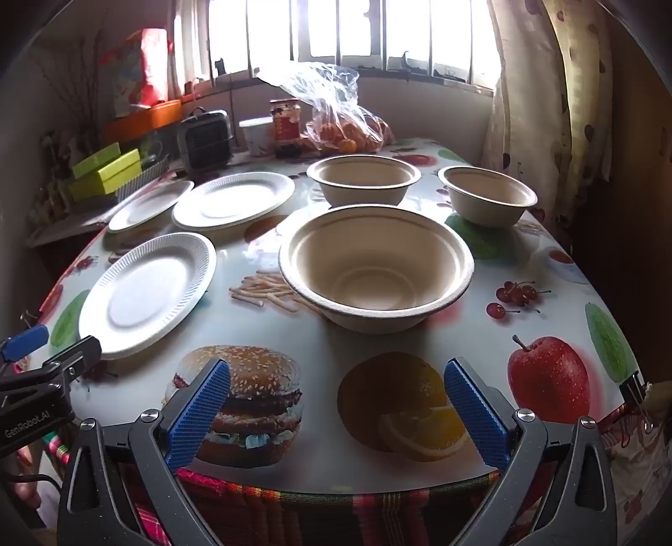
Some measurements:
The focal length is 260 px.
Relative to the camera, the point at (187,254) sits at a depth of 0.243 meters.
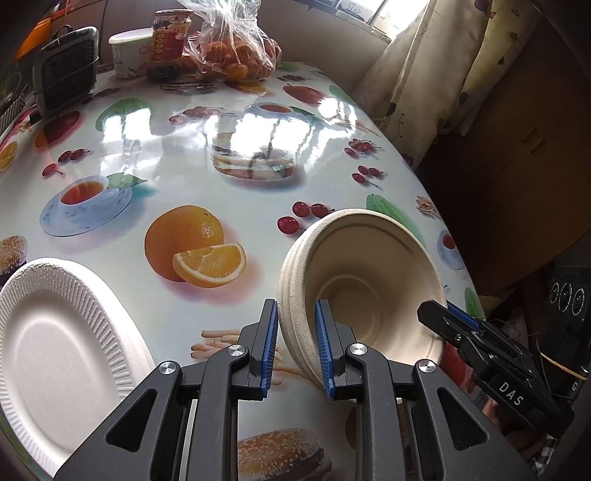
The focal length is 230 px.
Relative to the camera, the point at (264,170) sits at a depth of 0.226 meters.
